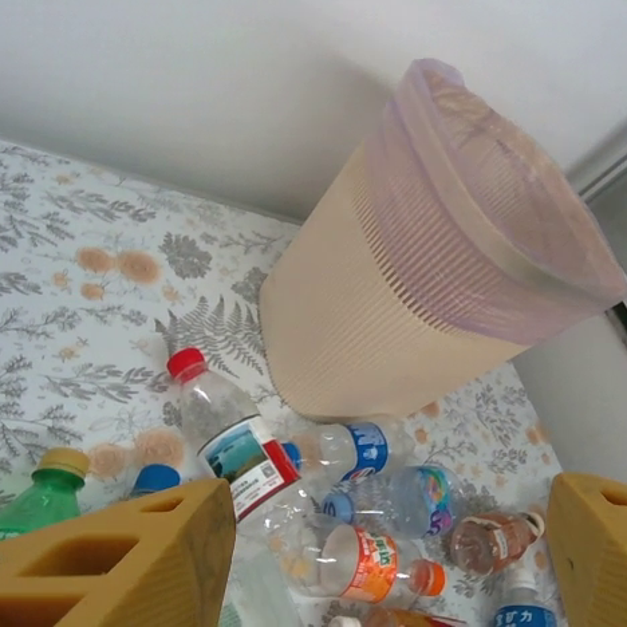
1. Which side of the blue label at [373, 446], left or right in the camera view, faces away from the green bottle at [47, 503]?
right
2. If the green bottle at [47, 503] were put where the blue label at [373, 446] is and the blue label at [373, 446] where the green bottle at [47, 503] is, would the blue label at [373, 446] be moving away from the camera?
no
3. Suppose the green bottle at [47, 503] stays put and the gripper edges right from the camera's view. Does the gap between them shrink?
no
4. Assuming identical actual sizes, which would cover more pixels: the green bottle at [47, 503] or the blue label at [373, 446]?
the green bottle
